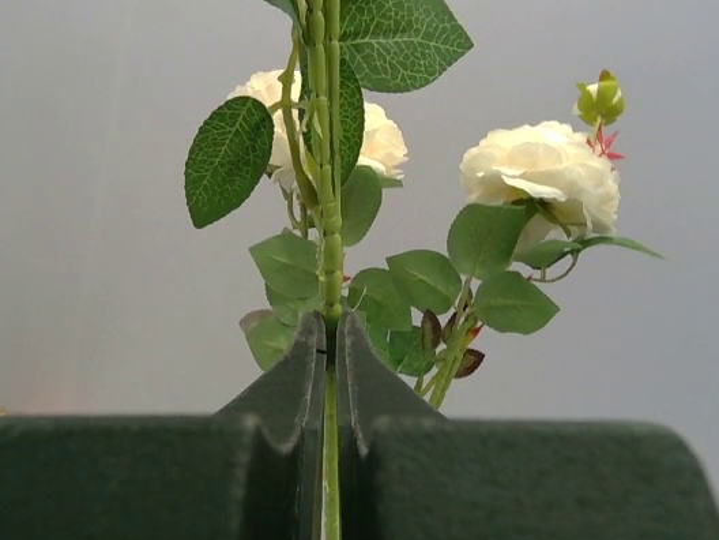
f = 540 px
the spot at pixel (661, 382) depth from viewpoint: 523 millimetres
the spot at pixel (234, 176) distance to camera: 128 millimetres
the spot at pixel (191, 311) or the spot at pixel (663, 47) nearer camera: the spot at pixel (663, 47)
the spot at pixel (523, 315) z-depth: 261 millimetres
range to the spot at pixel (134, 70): 600 millimetres
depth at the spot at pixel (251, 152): 128 millimetres
